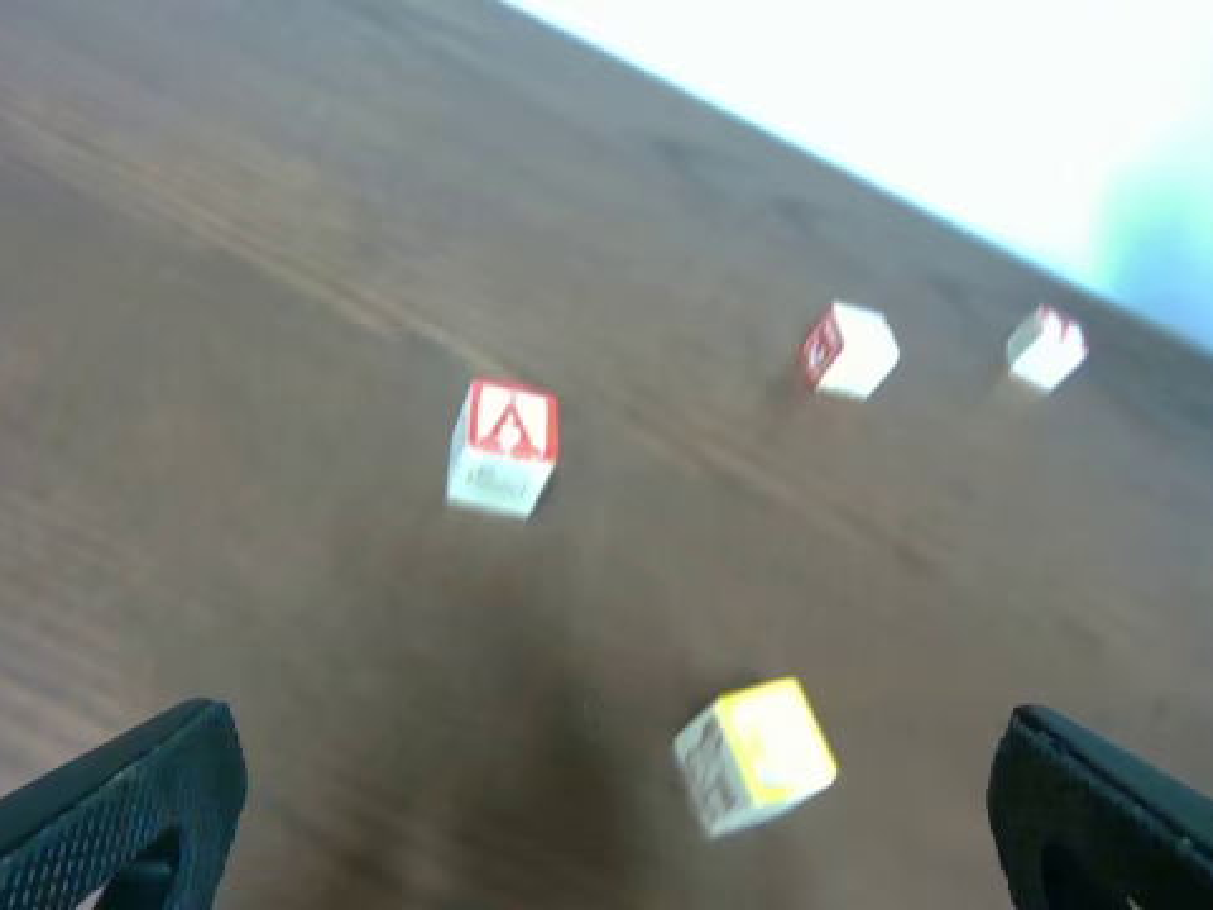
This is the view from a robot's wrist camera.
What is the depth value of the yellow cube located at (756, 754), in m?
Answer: 0.225 m
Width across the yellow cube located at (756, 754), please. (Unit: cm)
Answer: 4.4 cm
